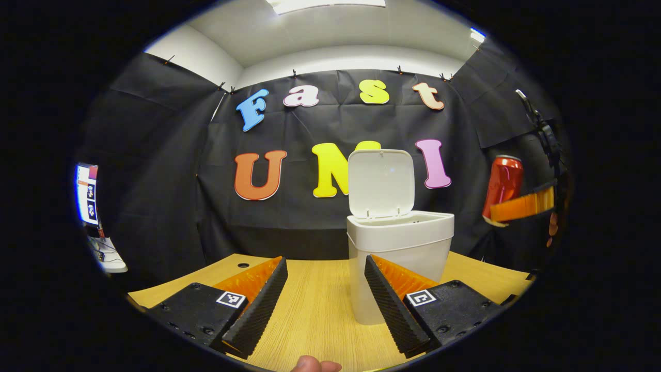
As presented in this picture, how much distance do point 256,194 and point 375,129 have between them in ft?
2.294

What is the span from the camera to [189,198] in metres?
0.634

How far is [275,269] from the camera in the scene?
0.118 metres

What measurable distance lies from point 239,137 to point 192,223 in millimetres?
610

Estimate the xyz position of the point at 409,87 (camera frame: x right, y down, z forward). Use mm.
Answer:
(520, -741, 781)

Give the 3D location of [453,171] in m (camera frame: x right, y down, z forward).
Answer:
(0.660, -0.102, 0.691)

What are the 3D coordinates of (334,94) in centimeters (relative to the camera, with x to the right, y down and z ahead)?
(3.6, -62.0, 81.8)

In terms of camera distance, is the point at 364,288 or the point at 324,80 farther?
the point at 324,80

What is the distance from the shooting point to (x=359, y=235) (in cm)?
24.3

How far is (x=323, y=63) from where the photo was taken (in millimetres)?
872

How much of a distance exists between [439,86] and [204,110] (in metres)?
1.575

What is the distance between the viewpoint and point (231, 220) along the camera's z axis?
0.728 m

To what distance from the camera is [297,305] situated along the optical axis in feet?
1.036

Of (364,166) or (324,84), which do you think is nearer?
(364,166)

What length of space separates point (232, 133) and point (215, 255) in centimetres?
80.7

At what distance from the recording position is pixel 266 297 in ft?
0.265

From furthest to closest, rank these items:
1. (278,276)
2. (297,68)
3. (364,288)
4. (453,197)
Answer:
(297,68), (453,197), (364,288), (278,276)

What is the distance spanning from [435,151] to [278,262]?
2.860 ft

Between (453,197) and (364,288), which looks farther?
(453,197)

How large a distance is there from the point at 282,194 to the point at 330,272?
0.446 m

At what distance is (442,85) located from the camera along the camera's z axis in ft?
2.434

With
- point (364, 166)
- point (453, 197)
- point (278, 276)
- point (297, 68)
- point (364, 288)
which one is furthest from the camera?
point (297, 68)

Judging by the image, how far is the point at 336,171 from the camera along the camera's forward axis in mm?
756
